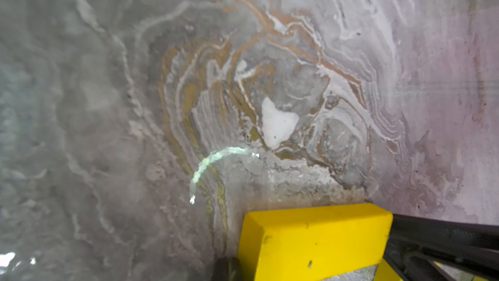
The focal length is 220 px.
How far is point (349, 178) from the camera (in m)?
0.125
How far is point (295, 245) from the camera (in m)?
0.092
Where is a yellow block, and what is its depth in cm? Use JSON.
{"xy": [301, 245], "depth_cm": 9.3}
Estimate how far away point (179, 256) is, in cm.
8.6
